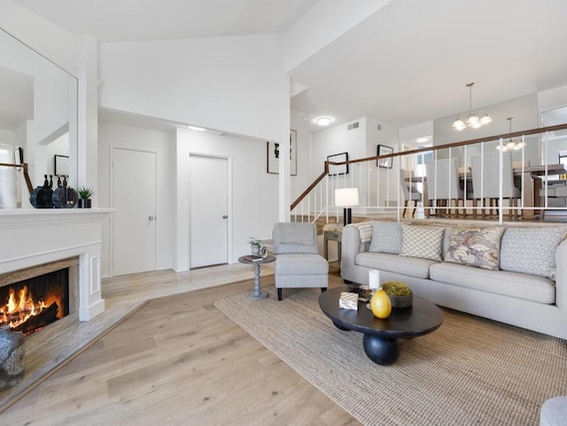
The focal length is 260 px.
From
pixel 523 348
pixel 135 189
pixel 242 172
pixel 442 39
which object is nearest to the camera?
pixel 523 348

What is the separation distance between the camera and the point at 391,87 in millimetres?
4733

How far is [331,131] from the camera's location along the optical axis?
6687mm

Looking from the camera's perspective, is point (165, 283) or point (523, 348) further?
point (165, 283)

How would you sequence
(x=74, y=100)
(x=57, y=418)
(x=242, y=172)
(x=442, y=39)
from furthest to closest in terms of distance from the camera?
(x=242, y=172) → (x=442, y=39) → (x=74, y=100) → (x=57, y=418)

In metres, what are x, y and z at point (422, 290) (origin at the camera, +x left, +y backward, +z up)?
(-1.52, -2.99, -0.86)

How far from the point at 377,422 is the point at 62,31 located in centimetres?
397

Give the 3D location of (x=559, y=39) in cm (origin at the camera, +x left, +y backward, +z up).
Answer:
(-353, -357, 223)

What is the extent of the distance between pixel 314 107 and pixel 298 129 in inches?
27.3

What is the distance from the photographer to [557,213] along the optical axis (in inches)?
206

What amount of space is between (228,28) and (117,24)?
152cm

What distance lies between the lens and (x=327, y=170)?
503 centimetres

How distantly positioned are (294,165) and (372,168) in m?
1.81

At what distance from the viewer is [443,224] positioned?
12.2 feet

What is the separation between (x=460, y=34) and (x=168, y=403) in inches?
187

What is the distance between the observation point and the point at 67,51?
245cm

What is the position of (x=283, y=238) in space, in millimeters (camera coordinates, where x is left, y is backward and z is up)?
(11, -3681, -362)

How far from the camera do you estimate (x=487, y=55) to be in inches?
152

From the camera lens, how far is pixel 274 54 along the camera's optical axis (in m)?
4.25

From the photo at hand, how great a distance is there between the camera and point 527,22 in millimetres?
3204

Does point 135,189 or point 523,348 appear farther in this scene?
point 135,189

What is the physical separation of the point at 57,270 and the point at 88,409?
1529 millimetres
